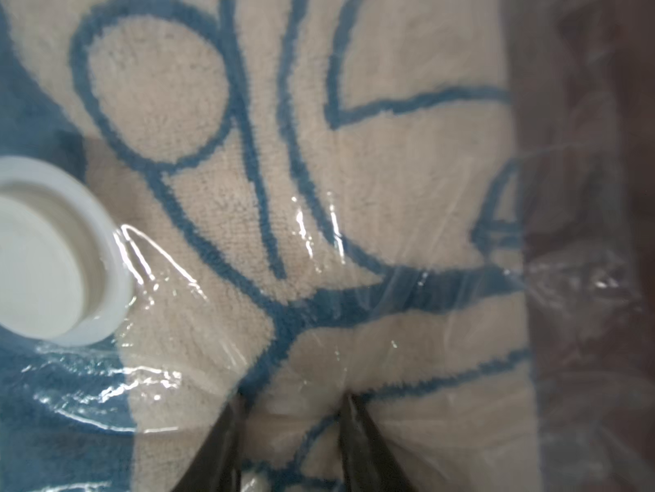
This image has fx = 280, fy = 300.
* **the blue-and-cream folded towel at (376, 170) horizontal offset from tool tip:** 0.023 m right.
* **the blue-and-cream folded towel at (376, 170) depth from viewpoint:** 0.080 m.
* **up-down alignment to the blue-and-cream folded towel at (376, 170), tool frame:** 0.071 m up.
